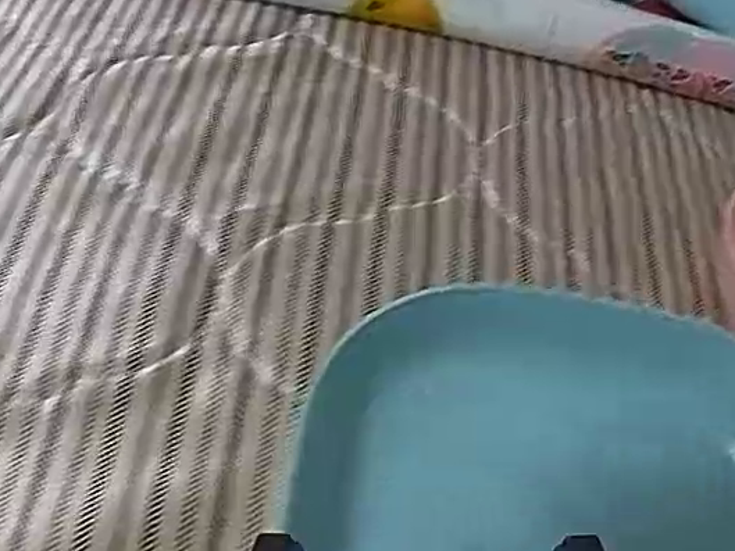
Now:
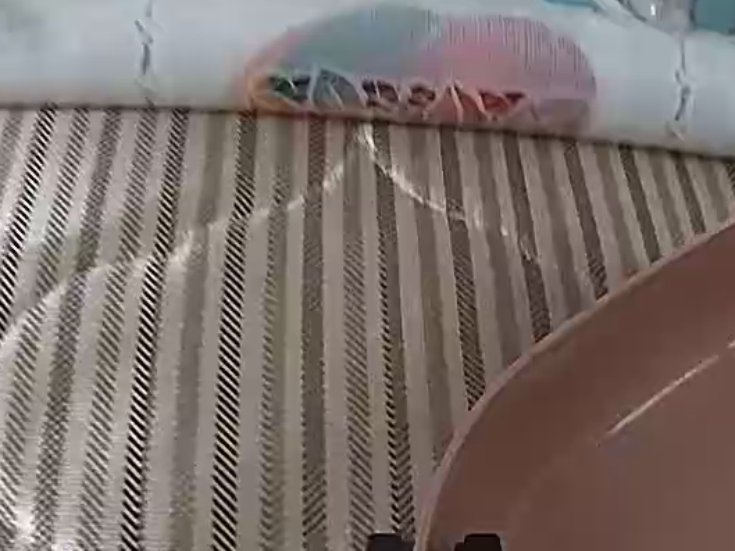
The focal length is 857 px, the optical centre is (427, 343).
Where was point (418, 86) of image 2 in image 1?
[681, 69]
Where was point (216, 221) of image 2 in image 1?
[581, 115]
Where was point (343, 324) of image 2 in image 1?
[649, 169]
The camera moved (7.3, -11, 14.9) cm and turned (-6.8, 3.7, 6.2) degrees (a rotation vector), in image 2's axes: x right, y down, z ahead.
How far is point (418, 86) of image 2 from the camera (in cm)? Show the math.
Same point in image 1: (681, 69)
Lens distortion: too large to triangulate
Estimated depth: about 18.1 cm
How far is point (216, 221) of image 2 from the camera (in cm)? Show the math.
Same point in image 1: (581, 115)
Lens distortion: too large to triangulate
Estimated depth: about 17.4 cm
